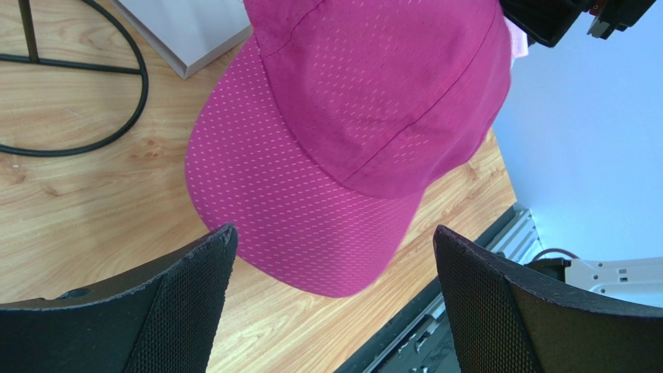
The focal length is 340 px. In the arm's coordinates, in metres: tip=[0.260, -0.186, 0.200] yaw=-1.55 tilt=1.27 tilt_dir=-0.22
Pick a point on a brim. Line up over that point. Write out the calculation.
Brim: pixel (312, 225)
Going straight down, the gripper lands at: (254, 250)
Offset right in the picture ≈ 0.026 m
Offset up in the picture ≈ 0.015 m
Picture right, in the arm's axes = (cos(yaw), sin(yaw)) = (cos(-1.55), sin(-1.55)) = (0.021, -1.000)
Picture up, in the arm's axes = (-sin(yaw), cos(yaw)) = (1.000, 0.021)
Move = offset right × picture right + offset up × picture up = 0.026 × (0.021, -1.000) + 0.015 × (1.000, 0.021) = (0.016, -0.026) m
Goal = tip + move = (0.260, -0.186) + (0.016, -0.026) = (0.276, -0.212) m
Distance to move = √(0.016² + (-0.026)²) = 0.031 m
Lined up before moving (within 0.02 m)? 0.031 ≥ 0.02, so no
